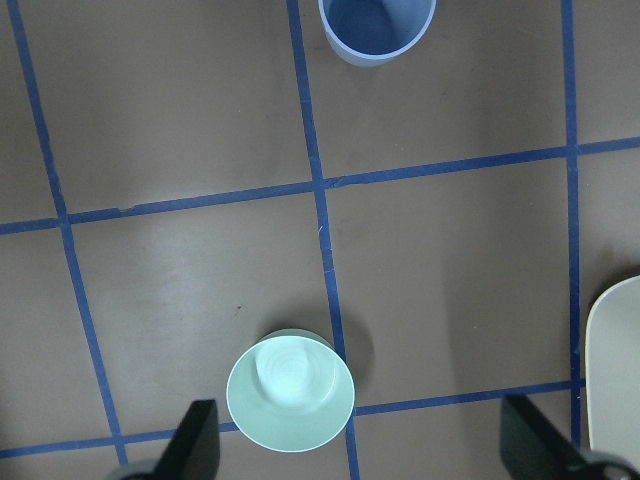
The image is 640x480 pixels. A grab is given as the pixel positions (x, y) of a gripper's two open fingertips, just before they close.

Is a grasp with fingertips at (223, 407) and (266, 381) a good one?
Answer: Yes

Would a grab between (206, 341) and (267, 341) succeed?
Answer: No

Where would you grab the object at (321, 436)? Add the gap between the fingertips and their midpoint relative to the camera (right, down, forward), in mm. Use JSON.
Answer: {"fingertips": [[326, 386], [362, 390]], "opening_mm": 36, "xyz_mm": [22, 149, 465]}

